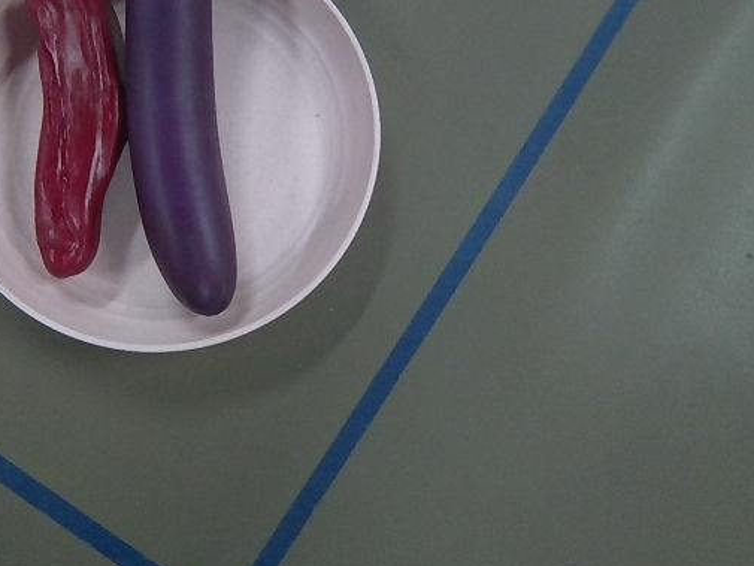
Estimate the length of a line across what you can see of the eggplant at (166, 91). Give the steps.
True size ≈ 3.7 cm
Edges: (126, 94), (214, 89)
Size in pixels = √((214 - 126)² + (94 - 89)²) = 88 px
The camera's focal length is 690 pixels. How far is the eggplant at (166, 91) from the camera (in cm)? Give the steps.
Depth = focal length · true size / size in pixels = 690 · 3.7 / 88 = 29.0 cm
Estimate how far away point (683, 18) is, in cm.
35.3
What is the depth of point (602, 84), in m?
0.35
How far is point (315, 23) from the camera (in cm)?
32.7
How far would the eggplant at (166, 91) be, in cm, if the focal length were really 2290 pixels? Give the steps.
Depth = focal length · true size / size in pixels = 2290 · 3.7 / 88 = 96.3 cm
